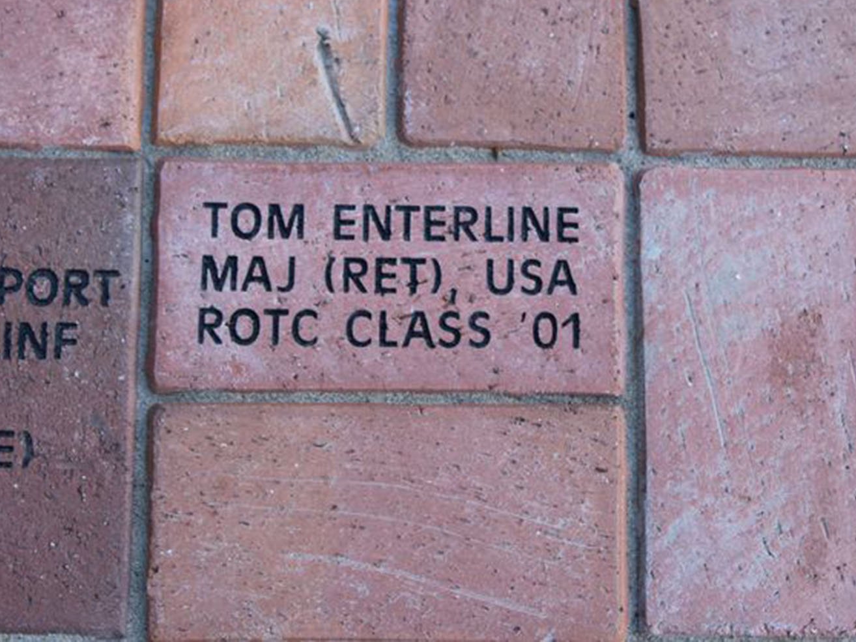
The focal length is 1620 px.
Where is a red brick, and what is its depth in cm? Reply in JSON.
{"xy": [432, 298], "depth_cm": 69.2}
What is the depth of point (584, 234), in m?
0.698
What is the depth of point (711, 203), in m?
0.702
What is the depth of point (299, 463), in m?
0.688
